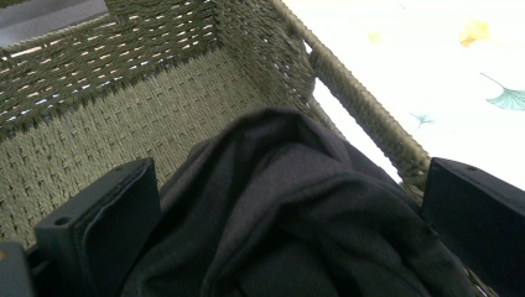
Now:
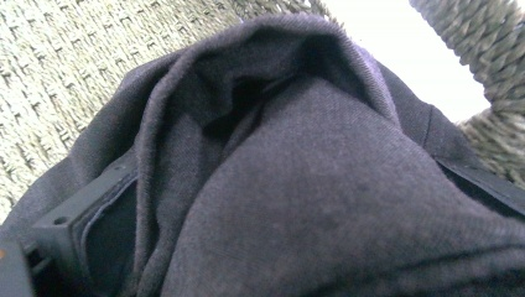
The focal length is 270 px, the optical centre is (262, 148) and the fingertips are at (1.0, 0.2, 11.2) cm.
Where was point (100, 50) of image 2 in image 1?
[170, 127]
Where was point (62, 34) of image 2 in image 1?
[147, 116]
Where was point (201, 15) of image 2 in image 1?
[238, 103]
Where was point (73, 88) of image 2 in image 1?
[151, 153]
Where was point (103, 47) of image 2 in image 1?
[172, 125]
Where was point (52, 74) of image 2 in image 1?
[139, 143]
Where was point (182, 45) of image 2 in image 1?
[224, 123]
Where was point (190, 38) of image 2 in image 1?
[229, 119]
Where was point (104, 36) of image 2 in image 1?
[173, 117]
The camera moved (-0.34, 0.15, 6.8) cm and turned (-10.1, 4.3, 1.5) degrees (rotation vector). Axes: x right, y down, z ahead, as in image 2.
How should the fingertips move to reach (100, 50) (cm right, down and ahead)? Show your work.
Match in image 1: (170, 127)
Lens distortion: small
With the camera's turn undone = (170, 127) rotated by (10.1, -4.3, -1.5) degrees = (142, 79)
Parallax in x = 142 - 100 = 42 px
Pixels from centre = 142 - 262 = -120 px
Depth = (focal length · move right - pixels from centre · move ahead) / parallax = (270 · (-0.34) - (-120) · 6.8) / 42 = (-91.8 - (-816)) / 42 = 724.2 / 42 = 17.2 cm
Right of the camera ≈ -10.4 cm
Down from the camera ≈ -6.4 cm
Offset = (right, down, depth) - fingertips = (-10.4, -6.4, 17.2) - (1.0, 0.2, 11.2) = (-11.4, -6.6, 6.0) cm
Between the fingers? no
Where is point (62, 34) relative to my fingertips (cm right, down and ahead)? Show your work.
Match in image 1: (147, 116)
Lens distortion: small
With the camera's turn undone = (147, 116) rotated by (10.1, -4.3, -1.5) degrees = (116, 68)
Parallax in x = 116 - 62 = 54 px
Pixels from centre = 116 - 262 = -146 px
Depth = (focal length · move right - pixels from centre · move ahead) / parallax = (270 · (-0.34) - (-146) · 6.8) / 54 = (-91.8 - (-992.8)) / 54 = 901 / 54 = 16.7 cm
Right of the camera ≈ -12.5 cm
Down from the camera ≈ -7.2 cm
Offset = (right, down, depth) - fingertips = (-12.5, -7.2, 16.7) - (1.0, 0.2, 11.2) = (-13.5, -7.4, 5.5) cm
Between the fingers? no
